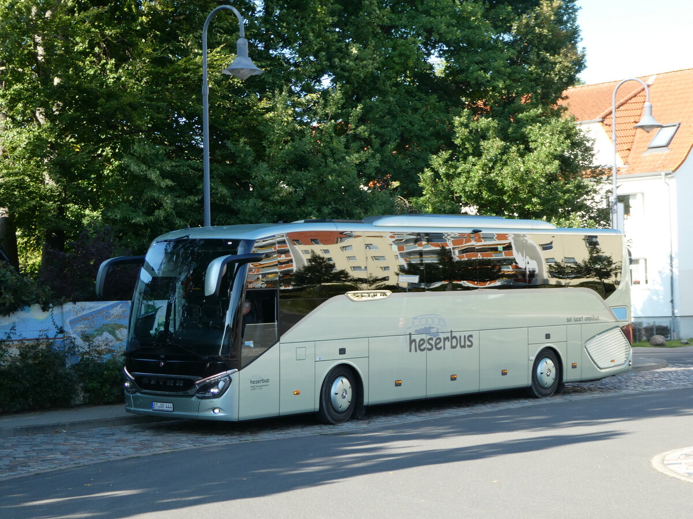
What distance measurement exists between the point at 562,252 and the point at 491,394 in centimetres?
350

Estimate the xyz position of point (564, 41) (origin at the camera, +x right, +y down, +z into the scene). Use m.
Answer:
(7.98, -7.98, 33.84)

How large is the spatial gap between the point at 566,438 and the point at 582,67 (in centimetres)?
2449

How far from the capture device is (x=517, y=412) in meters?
16.0

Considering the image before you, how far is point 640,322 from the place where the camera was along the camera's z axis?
44.0 meters

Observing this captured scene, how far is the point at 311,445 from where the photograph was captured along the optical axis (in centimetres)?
1213

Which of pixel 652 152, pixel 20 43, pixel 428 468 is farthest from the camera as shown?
pixel 652 152

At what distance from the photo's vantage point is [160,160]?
24.8m

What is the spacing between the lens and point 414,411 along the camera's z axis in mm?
16984

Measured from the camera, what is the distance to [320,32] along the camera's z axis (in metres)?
28.8

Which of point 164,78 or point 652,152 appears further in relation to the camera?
point 652,152

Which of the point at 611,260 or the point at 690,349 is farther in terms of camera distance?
the point at 690,349

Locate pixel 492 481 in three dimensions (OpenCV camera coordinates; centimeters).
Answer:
(145, 220, 917)

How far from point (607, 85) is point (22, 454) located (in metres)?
47.0

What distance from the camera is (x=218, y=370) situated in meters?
13.3

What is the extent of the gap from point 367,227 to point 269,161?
35.5ft

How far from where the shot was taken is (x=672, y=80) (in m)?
48.9

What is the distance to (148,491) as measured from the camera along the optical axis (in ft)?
29.3

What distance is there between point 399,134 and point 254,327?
19937 mm

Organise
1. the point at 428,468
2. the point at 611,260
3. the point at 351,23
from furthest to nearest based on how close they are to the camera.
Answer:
1. the point at 351,23
2. the point at 611,260
3. the point at 428,468

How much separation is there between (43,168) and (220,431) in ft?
43.1

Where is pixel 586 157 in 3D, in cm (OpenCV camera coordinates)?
(839, -356, 3231)
